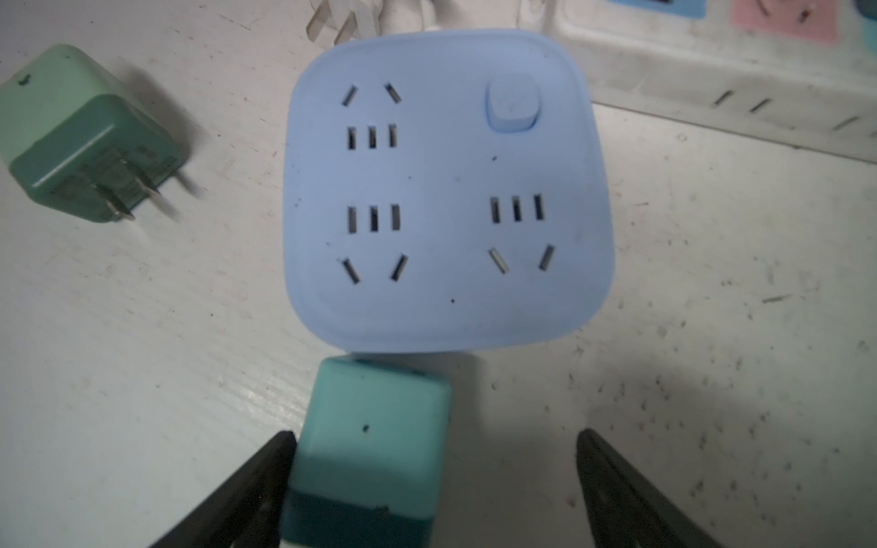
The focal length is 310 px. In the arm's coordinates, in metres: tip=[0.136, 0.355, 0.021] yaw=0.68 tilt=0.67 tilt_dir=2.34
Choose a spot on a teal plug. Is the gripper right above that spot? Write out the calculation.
Teal plug: pixel (375, 426)
Going straight down, the gripper lands at: (434, 444)
Offset right in the image ≈ -0.013 m
Offset up in the image ≈ 0.009 m
Image right, in the arm's axes = (cos(yaw), sin(yaw)) = (cos(0.68), sin(0.68)) = (0.778, 0.629)
Image up, in the arm's axes = (-sin(yaw), cos(yaw)) = (-0.629, 0.778)
Move = offset right · image right + offset up · image up = -0.013 · (0.778, 0.629) + 0.009 · (-0.629, 0.778) = (-0.016, -0.001) m
New position = tip + move = (0.136, 0.355) + (-0.016, -0.001) = (0.120, 0.354) m
Distance to move = √((-0.016)² + (-0.001)²) = 0.016 m
Lined up (within 0.02 m)? 0.016 < 0.02, so yes
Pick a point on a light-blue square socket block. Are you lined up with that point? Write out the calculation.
Light-blue square socket block: pixel (441, 189)
Going straight down, the gripper lands at: (434, 444)
Offset right in the image ≈ 0.004 m
Offset up in the image ≈ 0.070 m
Image right, in the arm's axes = (cos(yaw), sin(yaw)) = (cos(0.68), sin(0.68)) = (0.778, 0.629)
Image up, in the arm's axes = (-sin(yaw), cos(yaw)) = (-0.629, 0.778)
Move = offset right · image right + offset up · image up = 0.004 · (0.778, 0.629) + 0.070 · (-0.629, 0.778) = (-0.041, 0.057) m
New position = tip + move = (0.136, 0.355) + (-0.041, 0.057) = (0.095, 0.412) m
Distance to move = √((-0.041)² + 0.057²) = 0.070 m
Lined up (within 0.02 m)? 0.070 ≥ 0.02, so no
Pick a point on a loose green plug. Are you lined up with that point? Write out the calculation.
Loose green plug: pixel (85, 138)
Going straight down, the gripper lands at: (434, 444)
Offset right in the image ≈ -0.113 m
Offset up in the image ≈ 0.090 m
Image right, in the arm's axes = (cos(yaw), sin(yaw)) = (cos(0.68), sin(0.68)) = (0.778, 0.629)
Image up, in the arm's axes = (-sin(yaw), cos(yaw)) = (-0.629, 0.778)
Move = offset right · image right + offset up · image up = -0.113 · (0.778, 0.629) + 0.090 · (-0.629, 0.778) = (-0.145, -0.001) m
New position = tip + move = (0.136, 0.355) + (-0.145, -0.001) = (-0.009, 0.354) m
Distance to move = √((-0.145)² + (-0.001)²) = 0.145 m
Lined up (within 0.02 m)? 0.145 ≥ 0.02, so no
